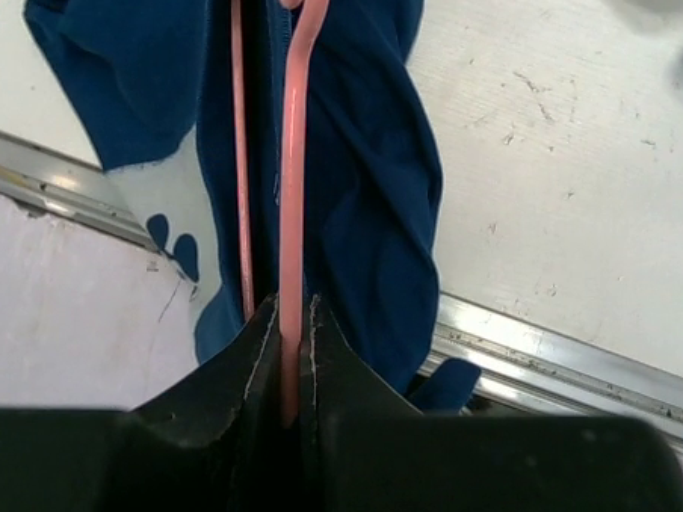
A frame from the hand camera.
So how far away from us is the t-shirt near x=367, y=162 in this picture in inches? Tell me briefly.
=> About 14 inches from the camera.
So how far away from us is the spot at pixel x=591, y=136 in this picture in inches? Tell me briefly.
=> About 14 inches from the camera.
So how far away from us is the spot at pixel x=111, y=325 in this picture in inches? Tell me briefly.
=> About 17 inches from the camera.
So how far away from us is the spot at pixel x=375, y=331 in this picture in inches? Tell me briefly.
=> About 15 inches from the camera.
